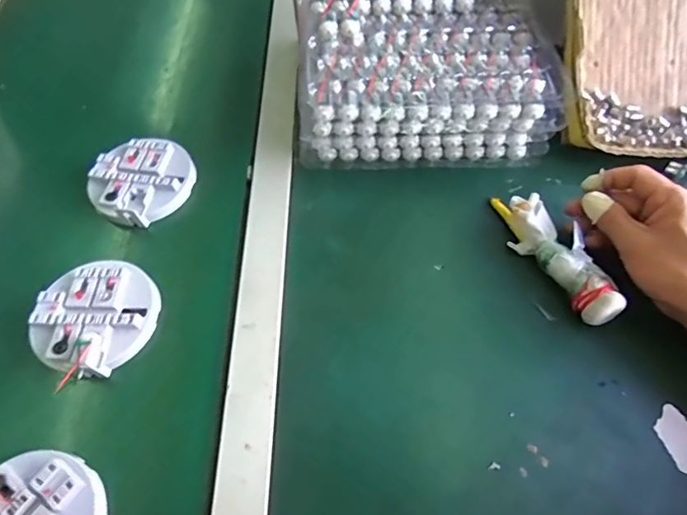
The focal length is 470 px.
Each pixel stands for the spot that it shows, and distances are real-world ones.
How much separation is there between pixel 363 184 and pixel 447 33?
0.607 ft

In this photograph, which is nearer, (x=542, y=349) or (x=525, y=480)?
(x=525, y=480)

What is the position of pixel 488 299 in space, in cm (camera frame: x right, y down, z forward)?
(12.9, 3.7, 41.1)

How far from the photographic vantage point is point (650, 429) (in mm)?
359

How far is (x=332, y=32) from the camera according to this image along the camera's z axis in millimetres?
476

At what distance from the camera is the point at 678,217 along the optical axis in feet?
1.204

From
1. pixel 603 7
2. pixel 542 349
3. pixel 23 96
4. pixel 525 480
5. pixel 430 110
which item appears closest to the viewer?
pixel 525 480

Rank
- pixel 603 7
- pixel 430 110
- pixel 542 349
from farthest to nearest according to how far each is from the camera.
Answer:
pixel 603 7 → pixel 430 110 → pixel 542 349

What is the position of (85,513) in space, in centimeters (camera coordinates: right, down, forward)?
(-18.2, 18.1, 34.0)

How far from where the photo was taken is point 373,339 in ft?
1.318

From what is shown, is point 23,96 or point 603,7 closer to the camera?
point 603,7

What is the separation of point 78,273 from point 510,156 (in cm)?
44.0

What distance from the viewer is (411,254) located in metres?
0.432

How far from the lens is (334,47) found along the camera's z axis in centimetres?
47.9

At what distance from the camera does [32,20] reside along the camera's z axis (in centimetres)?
69.0

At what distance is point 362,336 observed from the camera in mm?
403

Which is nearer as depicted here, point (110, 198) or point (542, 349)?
point (542, 349)

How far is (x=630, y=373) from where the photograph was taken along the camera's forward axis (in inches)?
14.93

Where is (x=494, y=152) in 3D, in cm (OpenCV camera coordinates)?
(16.0, -11.2, 48.8)

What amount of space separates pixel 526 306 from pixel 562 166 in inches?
6.71

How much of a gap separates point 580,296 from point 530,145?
166 mm

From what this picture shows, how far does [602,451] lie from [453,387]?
0.119m

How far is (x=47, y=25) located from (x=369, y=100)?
1.833ft
